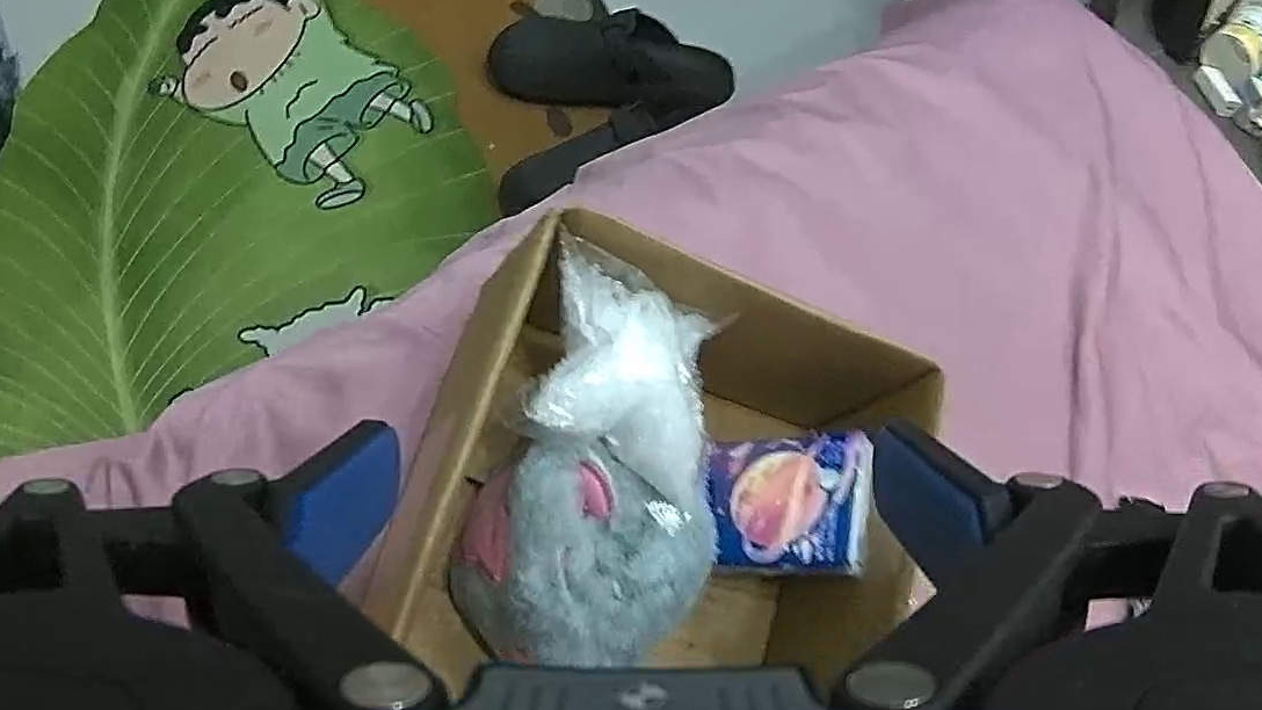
Give an estimate of the overall length of the dark slipper located at 619,58.
Options: 0.288 m | 0.195 m | 0.132 m | 0.425 m
=> 0.288 m
Would you mind estimating how wide the dark slipper located at 619,58 is?
Options: 0.062 m | 0.107 m | 0.036 m | 0.184 m
=> 0.107 m
Say which is more distant from the camera: the pink bedspread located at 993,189 or the cardboard box located at 780,372.
Options: the cardboard box | the pink bedspread
=> the pink bedspread
